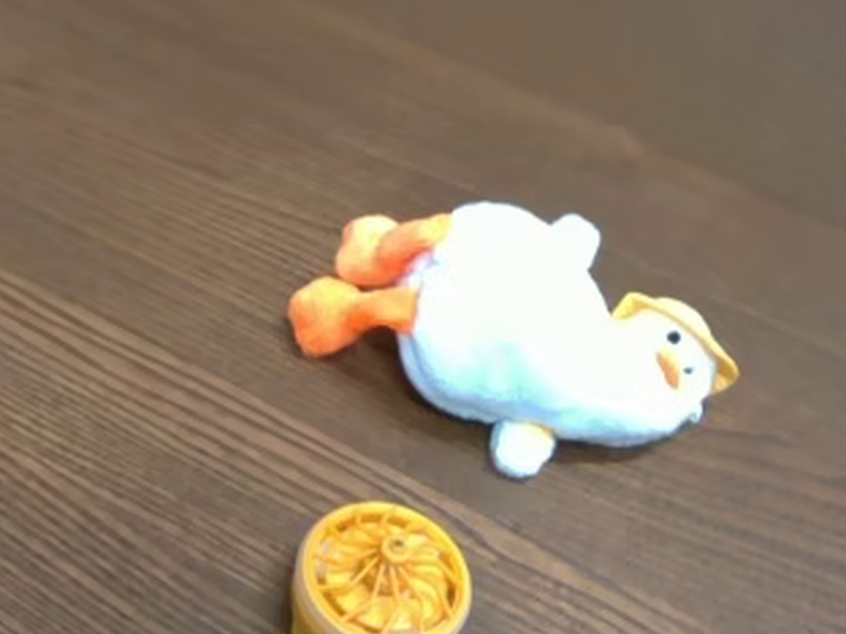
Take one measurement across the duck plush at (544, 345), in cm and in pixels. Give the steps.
True span ≈ 15.2 cm
Edge pixels: (347, 227), (679, 427)
Span in the image = sqrt((679 - 347)^2 + (427 - 227)^2) = 388 px
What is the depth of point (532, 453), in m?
0.323
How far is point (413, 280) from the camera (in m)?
0.320
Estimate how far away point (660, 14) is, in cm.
54.3
